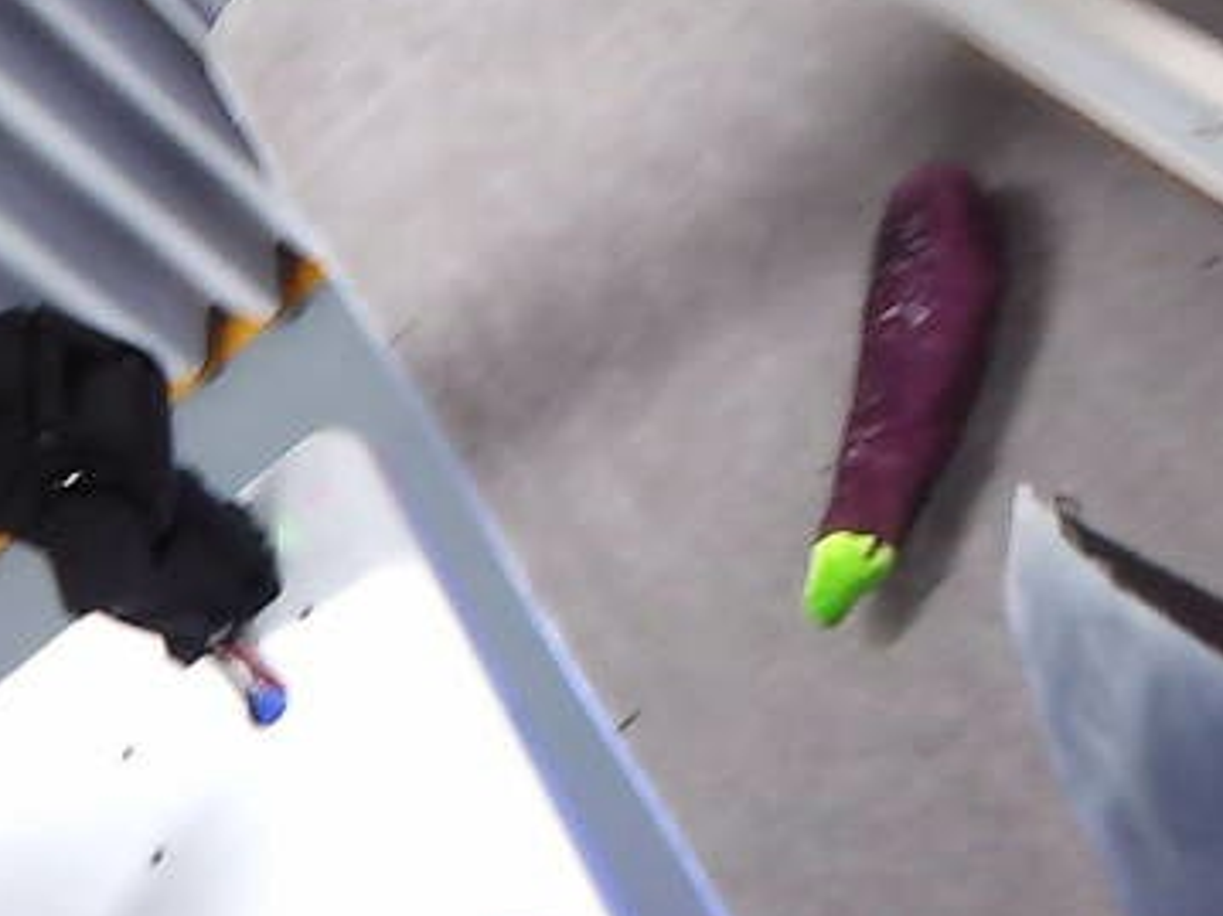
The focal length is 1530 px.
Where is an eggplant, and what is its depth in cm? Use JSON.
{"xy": [935, 267], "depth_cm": 51.4}
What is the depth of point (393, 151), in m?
0.75
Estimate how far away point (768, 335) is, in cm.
57.7
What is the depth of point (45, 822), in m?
0.62
